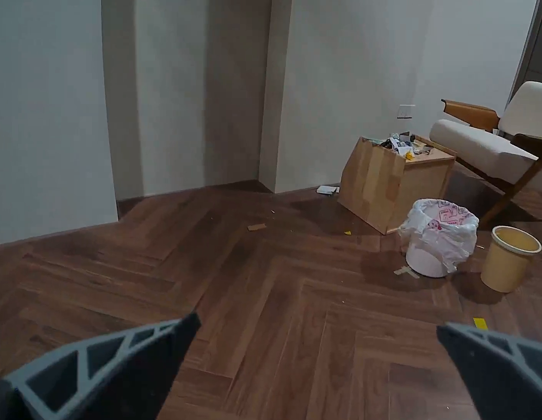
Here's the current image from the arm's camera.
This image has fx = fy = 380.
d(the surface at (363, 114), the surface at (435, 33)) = 1.00 m
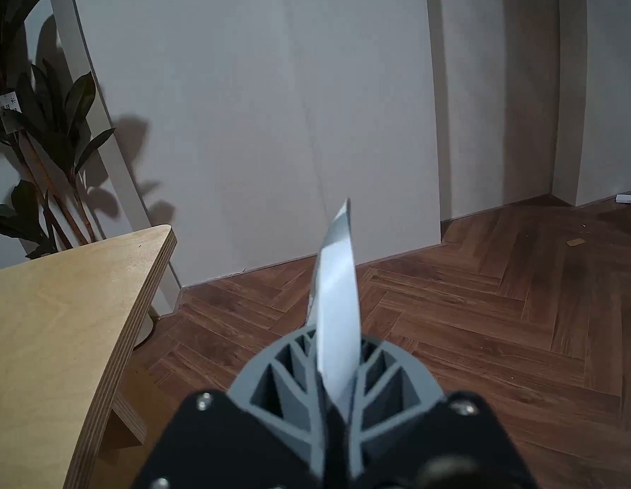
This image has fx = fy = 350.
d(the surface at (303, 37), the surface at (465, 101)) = 0.83 m
